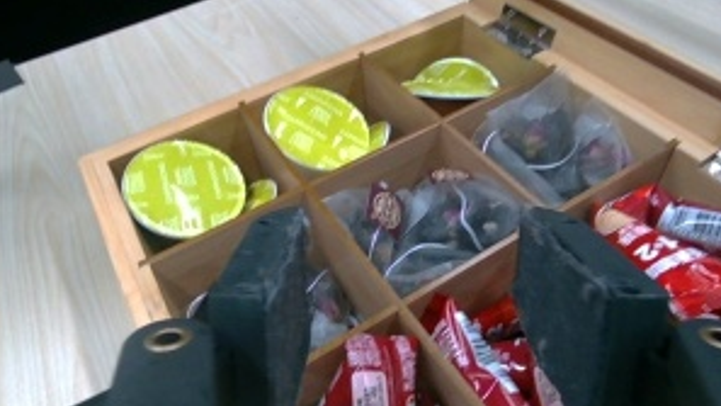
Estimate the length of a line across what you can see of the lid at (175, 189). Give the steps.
Real span ≈ 5.2 cm
Edge pixels: (122, 189), (243, 189)
Span in the image = 243 - 122 = 121 px
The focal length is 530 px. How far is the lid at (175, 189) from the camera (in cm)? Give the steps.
Distance = focal length * real span / span in the image = 530 * 5.2 / 121 = 22.8 cm
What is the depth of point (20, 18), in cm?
88.5
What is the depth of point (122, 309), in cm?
27.5
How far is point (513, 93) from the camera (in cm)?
25.1
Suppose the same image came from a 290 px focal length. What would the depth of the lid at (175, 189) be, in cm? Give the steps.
Distance = focal length * real span / span in the image = 290 * 5.2 / 121 = 12.5 cm
